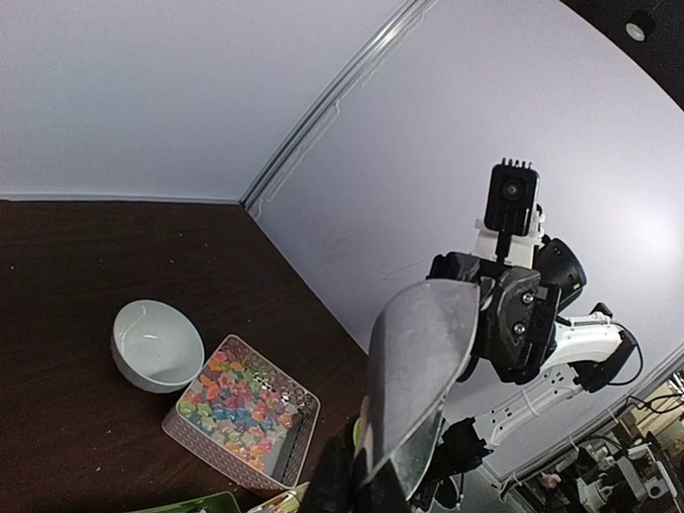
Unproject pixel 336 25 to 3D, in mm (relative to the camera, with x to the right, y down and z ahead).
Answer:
(-33, -519, 657)

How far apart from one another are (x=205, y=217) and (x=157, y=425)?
49.8 centimetres

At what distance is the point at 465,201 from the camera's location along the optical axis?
2.457 ft

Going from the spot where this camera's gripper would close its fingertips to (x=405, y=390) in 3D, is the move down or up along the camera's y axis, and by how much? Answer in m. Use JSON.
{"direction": "up", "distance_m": 0.022}

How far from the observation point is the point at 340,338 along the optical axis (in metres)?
0.778

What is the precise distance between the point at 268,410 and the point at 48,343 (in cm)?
31.4

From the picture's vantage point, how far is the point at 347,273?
0.883 m

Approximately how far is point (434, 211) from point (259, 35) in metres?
0.515

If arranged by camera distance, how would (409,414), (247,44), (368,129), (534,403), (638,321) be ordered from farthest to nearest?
(368,129)
(638,321)
(247,44)
(534,403)
(409,414)

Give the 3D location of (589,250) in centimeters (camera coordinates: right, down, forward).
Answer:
(50.0, -3.4, 64.5)

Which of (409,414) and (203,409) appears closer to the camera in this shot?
(409,414)

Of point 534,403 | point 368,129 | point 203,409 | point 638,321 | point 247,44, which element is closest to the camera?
point 203,409

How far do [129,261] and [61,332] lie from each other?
189 mm

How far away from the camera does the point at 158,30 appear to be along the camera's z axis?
15.90 inches

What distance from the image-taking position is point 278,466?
42.4 centimetres

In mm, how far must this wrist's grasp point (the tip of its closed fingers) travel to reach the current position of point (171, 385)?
331

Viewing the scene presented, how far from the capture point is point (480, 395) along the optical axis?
0.791 m

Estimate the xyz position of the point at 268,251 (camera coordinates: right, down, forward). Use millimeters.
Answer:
(-195, -35, 834)

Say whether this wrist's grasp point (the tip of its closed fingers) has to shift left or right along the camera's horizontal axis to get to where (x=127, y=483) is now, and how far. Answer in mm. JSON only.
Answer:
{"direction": "left", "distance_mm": 233}

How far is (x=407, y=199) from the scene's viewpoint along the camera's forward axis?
801 mm

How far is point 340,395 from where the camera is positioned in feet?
2.085

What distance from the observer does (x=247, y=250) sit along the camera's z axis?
772 mm

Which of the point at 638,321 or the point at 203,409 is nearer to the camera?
the point at 203,409

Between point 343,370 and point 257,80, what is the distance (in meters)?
0.608

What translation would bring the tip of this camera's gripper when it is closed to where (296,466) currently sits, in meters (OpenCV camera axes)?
(-0.072, 0.205, 0.320)

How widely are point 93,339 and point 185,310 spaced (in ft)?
0.556

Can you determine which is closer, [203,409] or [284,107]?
[203,409]
